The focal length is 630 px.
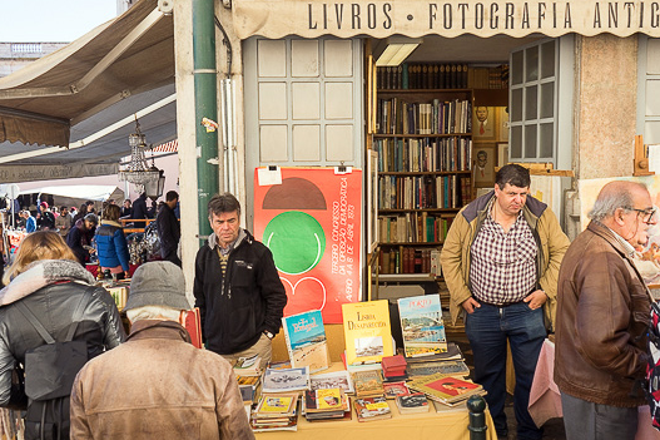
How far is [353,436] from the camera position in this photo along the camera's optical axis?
3.15 metres

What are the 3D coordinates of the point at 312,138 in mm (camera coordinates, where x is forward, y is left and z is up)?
(5286, 146, 681)

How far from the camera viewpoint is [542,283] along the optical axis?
4.62 meters

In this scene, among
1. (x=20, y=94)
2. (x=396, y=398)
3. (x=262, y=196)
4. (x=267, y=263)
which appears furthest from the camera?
(x=20, y=94)

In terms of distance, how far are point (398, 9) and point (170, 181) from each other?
2213 centimetres

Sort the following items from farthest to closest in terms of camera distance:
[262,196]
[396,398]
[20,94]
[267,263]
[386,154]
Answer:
[386,154] → [20,94] → [262,196] → [267,263] → [396,398]

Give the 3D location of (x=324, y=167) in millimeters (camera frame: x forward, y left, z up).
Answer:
(5261, 41, 438)

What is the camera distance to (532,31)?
15.9 feet

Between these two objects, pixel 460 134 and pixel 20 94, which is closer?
pixel 20 94

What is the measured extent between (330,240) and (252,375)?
1.72 meters

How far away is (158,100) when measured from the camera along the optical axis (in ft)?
28.7

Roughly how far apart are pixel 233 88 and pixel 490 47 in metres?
3.53

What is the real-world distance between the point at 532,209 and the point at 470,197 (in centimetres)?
380

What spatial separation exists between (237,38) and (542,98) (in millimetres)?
2755

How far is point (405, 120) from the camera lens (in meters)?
8.25

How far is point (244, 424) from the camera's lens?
2162 millimetres

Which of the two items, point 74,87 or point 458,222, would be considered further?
point 74,87

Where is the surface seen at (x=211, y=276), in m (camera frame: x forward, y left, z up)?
(4.09, 0.77, -0.37)

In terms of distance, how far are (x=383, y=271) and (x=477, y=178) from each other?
181 cm

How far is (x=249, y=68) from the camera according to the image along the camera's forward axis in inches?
205

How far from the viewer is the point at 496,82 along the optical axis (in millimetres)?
8395

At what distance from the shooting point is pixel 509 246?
4.54 meters

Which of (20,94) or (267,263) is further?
(20,94)
